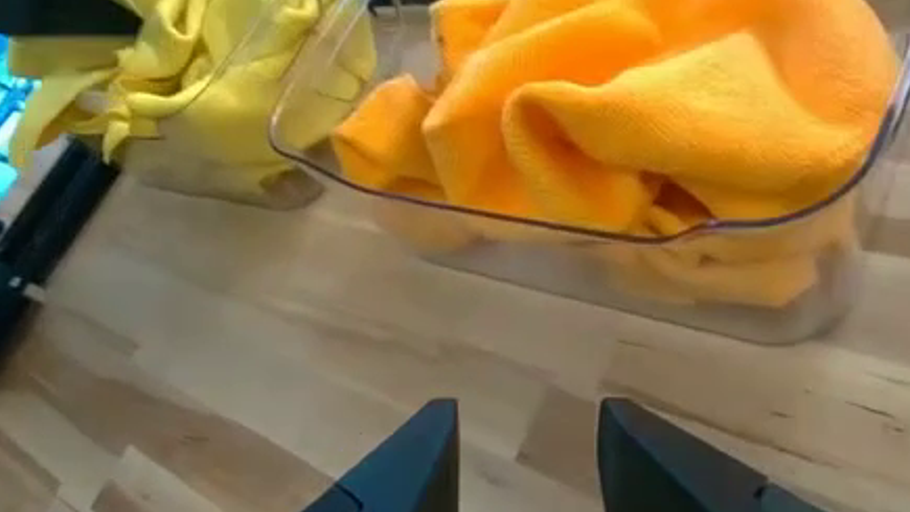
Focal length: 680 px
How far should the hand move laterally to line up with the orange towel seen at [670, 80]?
0.056 m to the right.

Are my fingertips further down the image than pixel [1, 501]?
No.

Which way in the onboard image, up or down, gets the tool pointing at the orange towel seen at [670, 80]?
Up.

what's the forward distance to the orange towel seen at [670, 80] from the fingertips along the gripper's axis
0.145 m.

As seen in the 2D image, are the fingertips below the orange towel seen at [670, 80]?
Yes.

